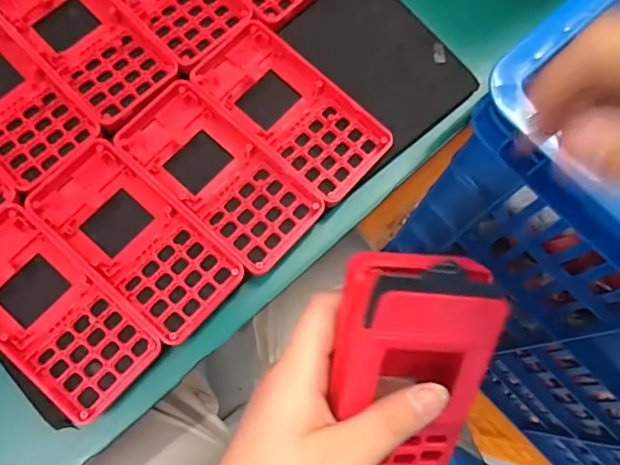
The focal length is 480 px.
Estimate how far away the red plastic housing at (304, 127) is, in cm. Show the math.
Edges: (224, 43), (367, 174)
Actual size ≈ 12.4 cm
Apparent size = √((367 − 224)² + (174 − 43)²) = 194 px
Distance from the camera = focal length × actual size / apparent size = 480 × 12.4 / 194 = 30.7 cm
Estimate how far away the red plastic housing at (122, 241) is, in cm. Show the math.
Edges: (65, 163), (212, 313)
Actual size ≈ 12.4 cm
Apparent size = √((212 − 65)² + (313 − 163)²) = 210 px
Distance from the camera = focal length × actual size / apparent size = 480 × 12.4 / 210 = 28.3 cm
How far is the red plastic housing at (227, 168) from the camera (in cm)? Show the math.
Edges: (148, 104), (294, 245)
Actual size ≈ 12.5 cm
Apparent size = √((294 − 148)² + (245 − 104)²) = 203 px
Distance from the camera = focal length × actual size / apparent size = 480 × 12.5 / 203 = 29.6 cm
